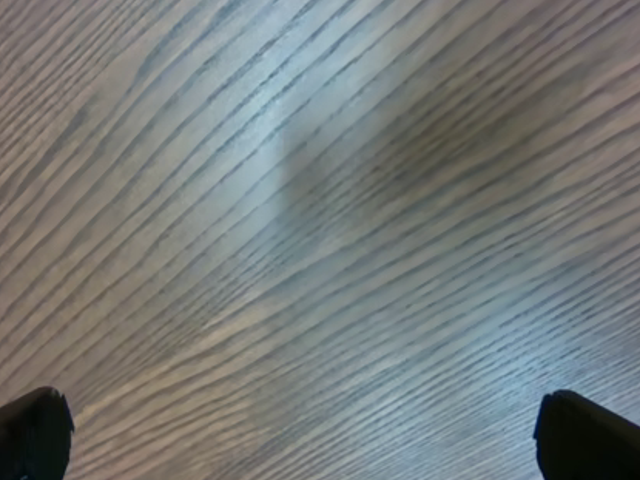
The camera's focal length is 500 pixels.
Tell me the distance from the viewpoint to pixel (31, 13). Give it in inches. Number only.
8.4
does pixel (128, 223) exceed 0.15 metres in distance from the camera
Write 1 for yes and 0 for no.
1
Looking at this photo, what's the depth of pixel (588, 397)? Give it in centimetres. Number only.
24.5
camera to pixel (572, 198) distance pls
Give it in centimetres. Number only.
21.6
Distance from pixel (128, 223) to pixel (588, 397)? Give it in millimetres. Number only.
238
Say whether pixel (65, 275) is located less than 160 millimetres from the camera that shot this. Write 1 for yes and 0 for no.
0
